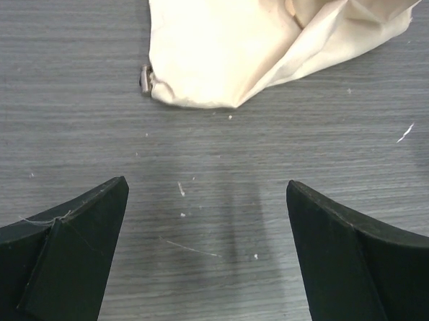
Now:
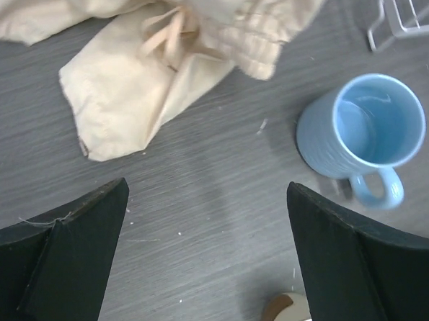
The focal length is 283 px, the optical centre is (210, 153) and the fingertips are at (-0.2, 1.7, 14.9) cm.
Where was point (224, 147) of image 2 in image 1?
[348, 145]
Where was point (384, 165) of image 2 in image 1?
out of view
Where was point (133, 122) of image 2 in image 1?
[228, 68]
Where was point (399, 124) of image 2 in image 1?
out of view
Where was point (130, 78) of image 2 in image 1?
[241, 11]
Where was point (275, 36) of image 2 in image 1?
out of view
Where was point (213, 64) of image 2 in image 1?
[358, 29]
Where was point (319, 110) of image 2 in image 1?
out of view
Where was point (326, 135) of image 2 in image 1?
out of view
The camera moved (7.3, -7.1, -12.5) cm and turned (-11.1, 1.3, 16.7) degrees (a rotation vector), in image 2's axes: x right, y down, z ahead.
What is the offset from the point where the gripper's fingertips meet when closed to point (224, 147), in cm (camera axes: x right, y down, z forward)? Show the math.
In image 1: (348, 145)
Lens distortion: small
With the camera's turn undone = (348, 145) rotated by (11.1, -1.3, -16.7) degrees = (329, 50)
Parallax in x = 329 - 224 = 105 px
Pixels from centre = 329 - 210 = 119 px
Depth = (focal length * move right - pixels from centre * move ahead) / parallax = (283 * 7.3 - 119 * (-12.5)) / 105 = (2065.9 - (-1487.5)) / 105 = 3553.4 / 105 = 33.8 cm
Right of the camera = (x - centre x) * depth / focal length = (224 - 210) * 33.8 / 283 = 1.7 cm
Down from the camera = (y - centre y) * depth / focal length = (147 - 153) * 33.8 / 283 = -0.7 cm
Offset = (right, down, depth) - fingertips = (1.7, -0.7, 33.8) - (-0.2, 1.7, 14.9) = (1.9, -2.4, 18.9) cm
Between the fingers? no
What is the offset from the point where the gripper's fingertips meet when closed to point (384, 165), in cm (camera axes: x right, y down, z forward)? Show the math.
In image 1: out of view, so can't triangulate
Depth by eye ~ 25.5 cm
Right of the camera ~ 15.9 cm
Down from the camera ~ 1.2 cm
Offset = (right, down, depth) - fingertips = (15.9, 1.2, 25.5) - (-0.2, 1.7, 14.9) = (16.1, -0.5, 10.6) cm
Between the fingers? no
